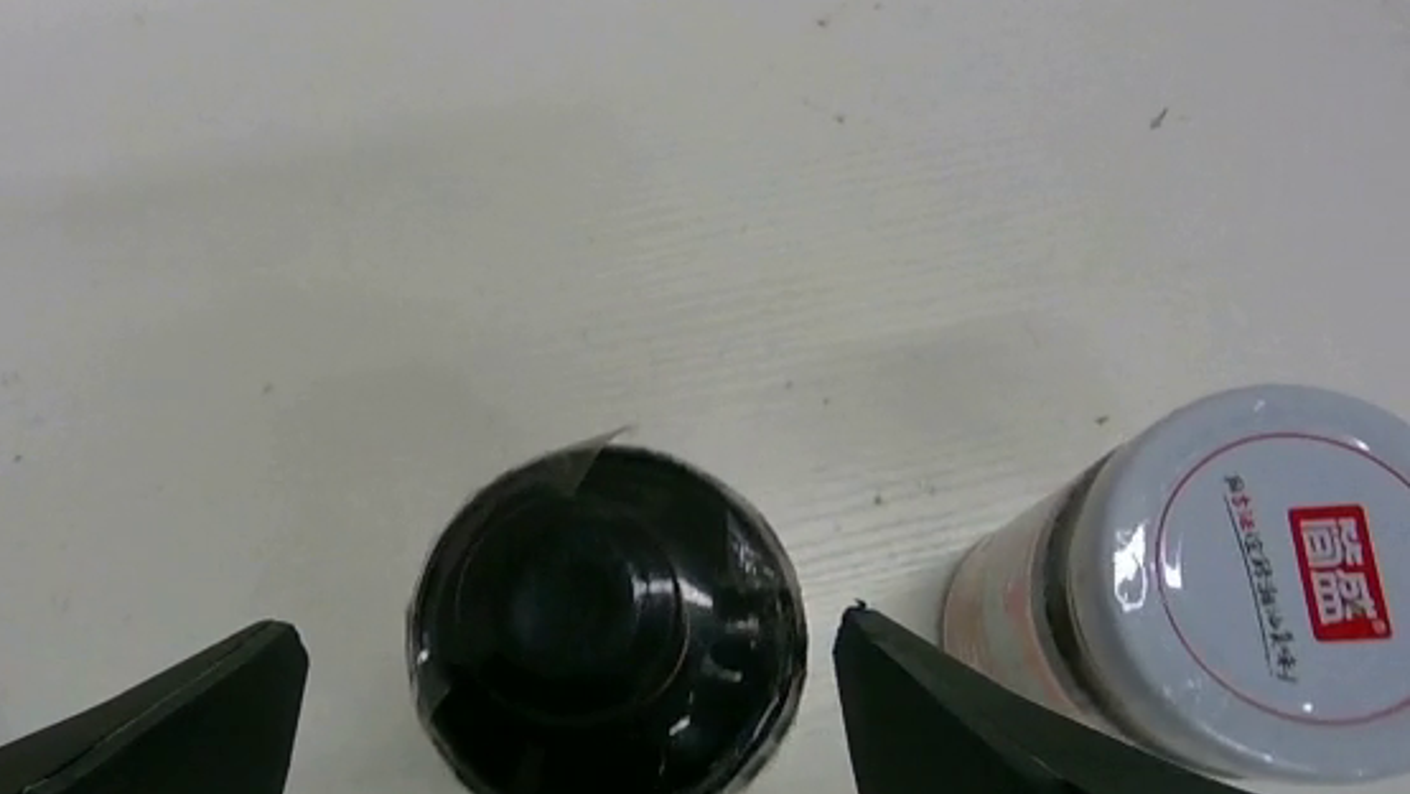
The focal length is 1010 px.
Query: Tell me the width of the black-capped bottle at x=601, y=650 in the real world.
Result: ~5.5cm
